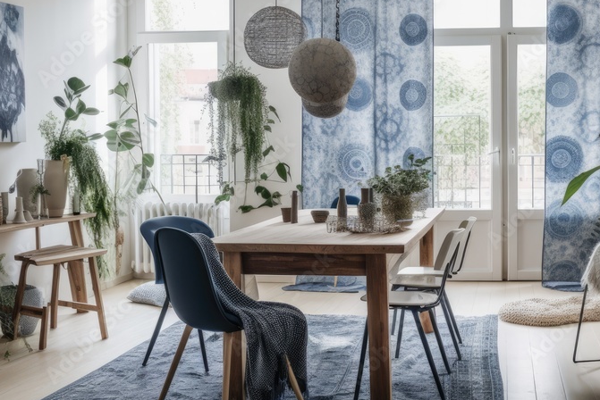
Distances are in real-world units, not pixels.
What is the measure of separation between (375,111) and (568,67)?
154 centimetres

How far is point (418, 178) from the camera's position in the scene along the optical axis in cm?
409

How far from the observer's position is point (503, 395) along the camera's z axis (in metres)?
3.64

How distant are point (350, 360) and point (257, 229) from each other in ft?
2.82

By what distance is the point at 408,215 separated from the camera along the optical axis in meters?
4.07

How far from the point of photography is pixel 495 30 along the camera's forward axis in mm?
6422

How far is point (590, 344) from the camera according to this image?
4523mm

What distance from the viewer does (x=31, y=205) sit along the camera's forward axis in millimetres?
5149

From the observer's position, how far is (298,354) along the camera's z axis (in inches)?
132

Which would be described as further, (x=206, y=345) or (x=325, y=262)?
(x=206, y=345)

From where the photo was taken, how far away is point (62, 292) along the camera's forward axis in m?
6.02

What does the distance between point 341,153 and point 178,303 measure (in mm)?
3425

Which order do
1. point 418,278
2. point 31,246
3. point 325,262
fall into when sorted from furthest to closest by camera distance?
point 31,246
point 418,278
point 325,262

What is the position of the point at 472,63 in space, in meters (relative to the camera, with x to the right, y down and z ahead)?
(1.42, -1.12, 6.49)

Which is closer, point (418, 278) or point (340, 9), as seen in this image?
point (418, 278)

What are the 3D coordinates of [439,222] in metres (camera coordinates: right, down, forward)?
(1.16, 0.19, 6.58)

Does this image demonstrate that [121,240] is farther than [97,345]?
Yes

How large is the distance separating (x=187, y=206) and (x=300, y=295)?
4.20 ft

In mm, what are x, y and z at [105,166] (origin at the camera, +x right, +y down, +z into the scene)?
(-1587, -275, 6589)

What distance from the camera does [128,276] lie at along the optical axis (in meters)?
6.95

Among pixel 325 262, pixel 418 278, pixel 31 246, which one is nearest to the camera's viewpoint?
pixel 325 262

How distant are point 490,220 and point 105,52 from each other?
3.46 m

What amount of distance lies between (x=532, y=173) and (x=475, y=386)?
10.2 ft
